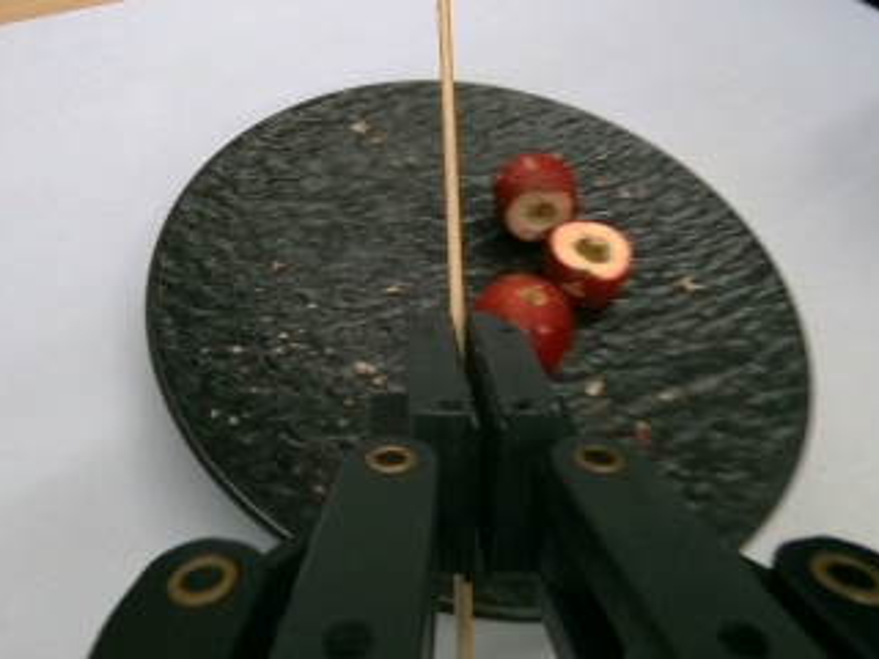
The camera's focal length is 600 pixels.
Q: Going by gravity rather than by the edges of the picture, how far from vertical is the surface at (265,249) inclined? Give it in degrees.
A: 77 deg
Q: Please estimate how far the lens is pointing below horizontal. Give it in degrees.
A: 53 deg
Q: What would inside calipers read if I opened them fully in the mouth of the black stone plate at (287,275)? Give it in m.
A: 0.193 meters
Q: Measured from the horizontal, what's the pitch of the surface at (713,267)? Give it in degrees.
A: 19 deg
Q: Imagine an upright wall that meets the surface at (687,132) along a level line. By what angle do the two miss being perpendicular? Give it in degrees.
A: 0 deg
